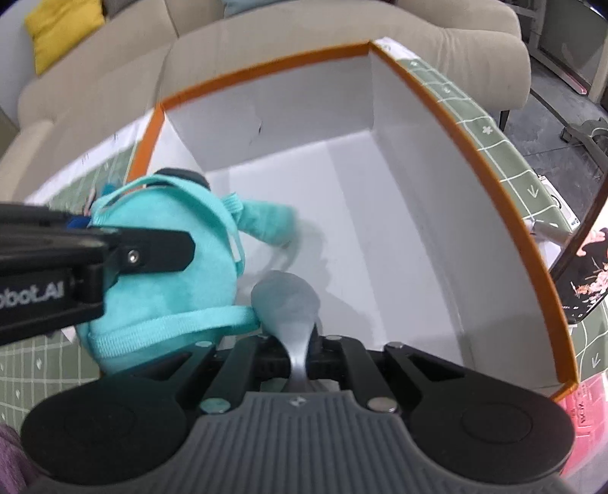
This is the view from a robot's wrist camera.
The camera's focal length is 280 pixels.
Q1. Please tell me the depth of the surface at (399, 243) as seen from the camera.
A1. 23.4 centimetres

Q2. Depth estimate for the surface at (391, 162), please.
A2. 26.8 centimetres

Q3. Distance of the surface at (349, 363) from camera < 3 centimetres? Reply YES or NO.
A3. NO

